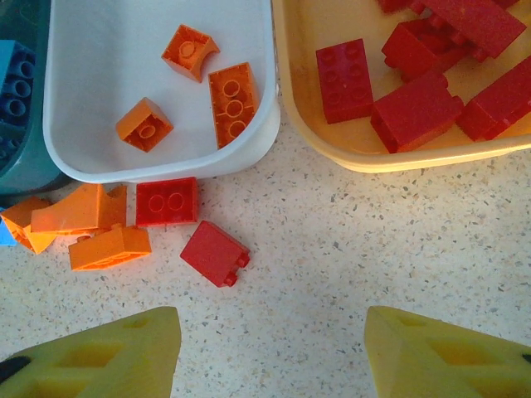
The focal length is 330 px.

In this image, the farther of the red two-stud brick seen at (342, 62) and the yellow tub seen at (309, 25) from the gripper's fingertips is the yellow tub.
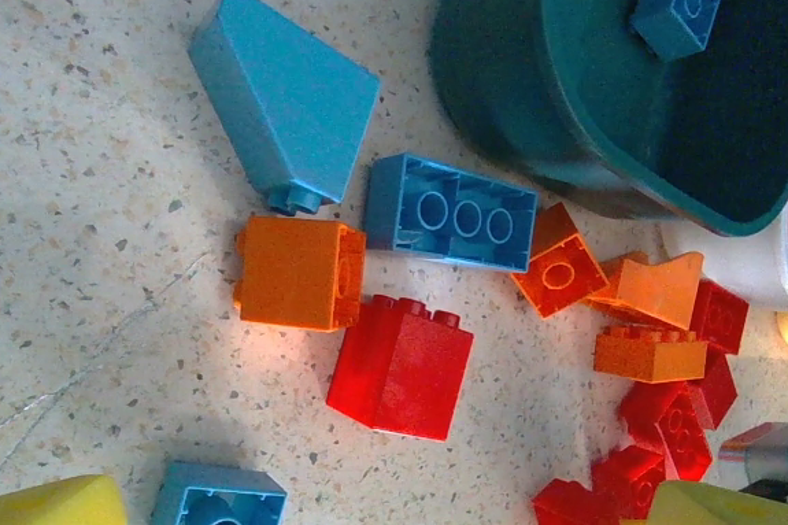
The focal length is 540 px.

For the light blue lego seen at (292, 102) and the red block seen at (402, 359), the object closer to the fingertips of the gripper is the red block.
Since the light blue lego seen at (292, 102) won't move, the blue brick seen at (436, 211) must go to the left in the image to meet it.
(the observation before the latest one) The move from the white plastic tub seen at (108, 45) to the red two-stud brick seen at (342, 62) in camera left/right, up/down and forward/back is 19 cm to the right, 4 cm down and 6 cm back.
